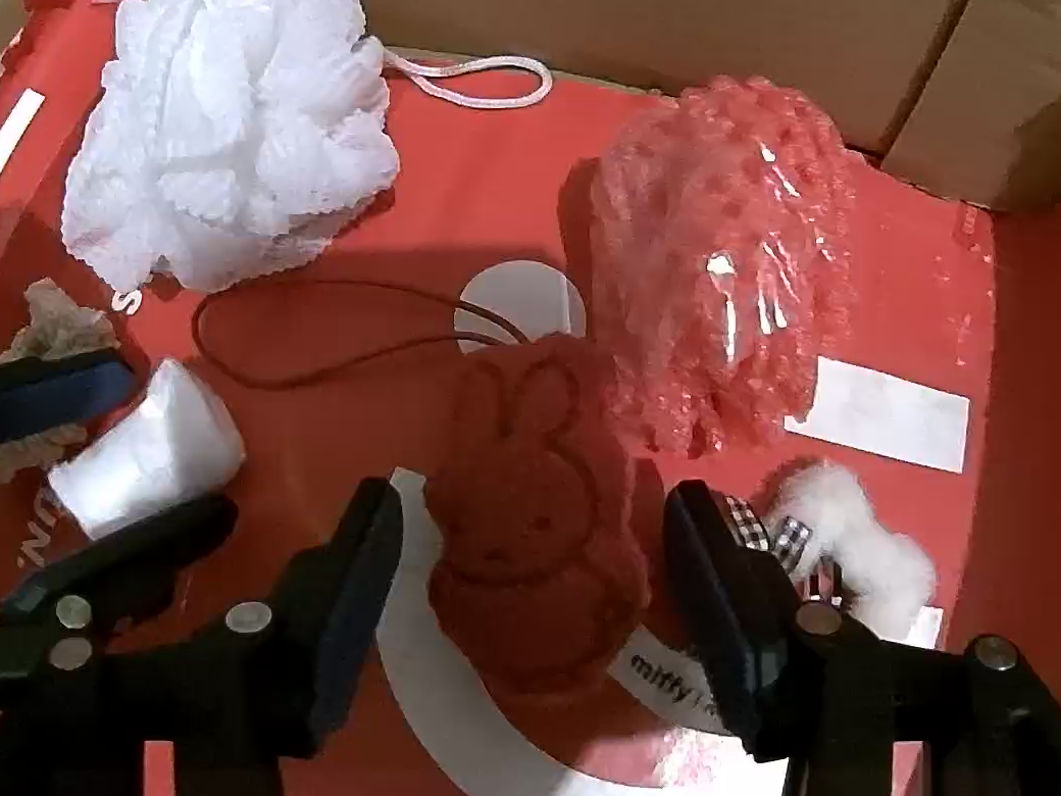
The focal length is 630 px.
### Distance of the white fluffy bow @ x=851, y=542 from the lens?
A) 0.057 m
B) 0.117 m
B

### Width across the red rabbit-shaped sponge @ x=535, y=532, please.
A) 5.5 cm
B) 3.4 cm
B

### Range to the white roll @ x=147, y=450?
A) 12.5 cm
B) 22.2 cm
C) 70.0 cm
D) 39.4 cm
A

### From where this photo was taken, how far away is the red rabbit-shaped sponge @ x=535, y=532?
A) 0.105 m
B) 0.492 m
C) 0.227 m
A

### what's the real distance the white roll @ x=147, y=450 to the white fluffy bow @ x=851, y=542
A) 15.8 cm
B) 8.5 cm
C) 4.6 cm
A

